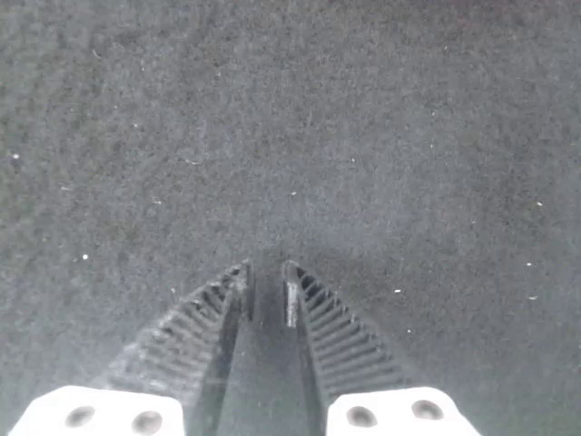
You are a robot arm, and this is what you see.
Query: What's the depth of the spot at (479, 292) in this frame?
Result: 0.150 m
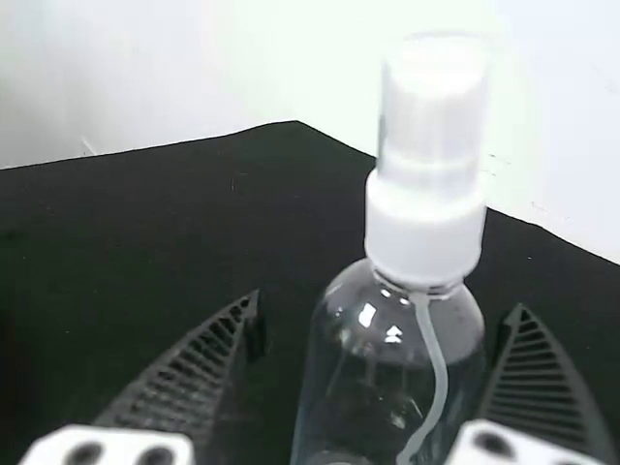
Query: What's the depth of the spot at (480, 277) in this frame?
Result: 0.294 m
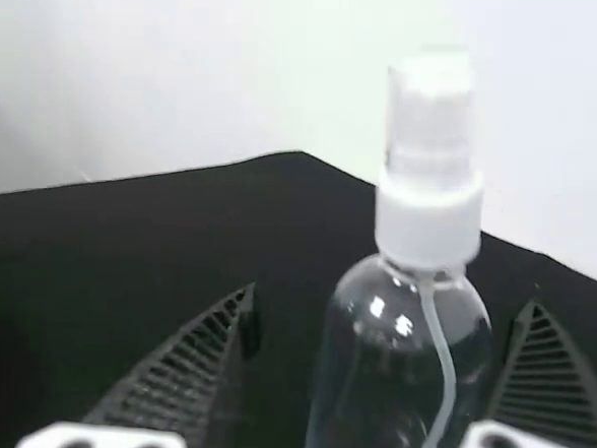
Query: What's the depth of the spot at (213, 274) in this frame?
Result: 0.291 m
